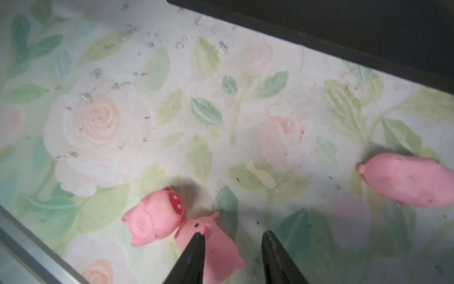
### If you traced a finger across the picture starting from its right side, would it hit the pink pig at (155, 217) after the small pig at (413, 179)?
yes

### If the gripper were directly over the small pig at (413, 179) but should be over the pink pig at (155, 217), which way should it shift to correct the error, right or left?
left

